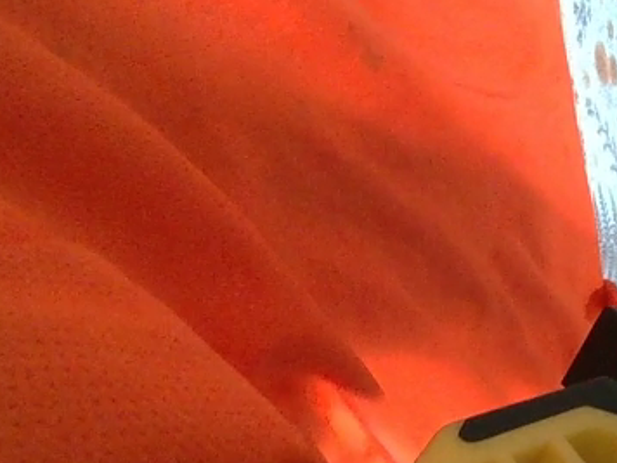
From the camera's point of view, how much farther is the spot at pixel (354, 238) than the spot at pixel (203, 7)? Spell it out.
Five centimetres.
From the camera's point of view, how much farther is the spot at pixel (141, 40) than the spot at pixel (612, 337)? Spell it out.
Four centimetres.
From the camera's point of view, how much farther is the spot at pixel (600, 169) than the spot at pixel (257, 158)? Spell it out.
Thirty-two centimetres.
Guess how far the spot at pixel (12, 9) is from the lens. Spell it out.
Sixteen centimetres.
Straight-line distance, the spot at pixel (612, 337) to the spot at pixel (203, 7)? Spell it out.
Fifteen centimetres.
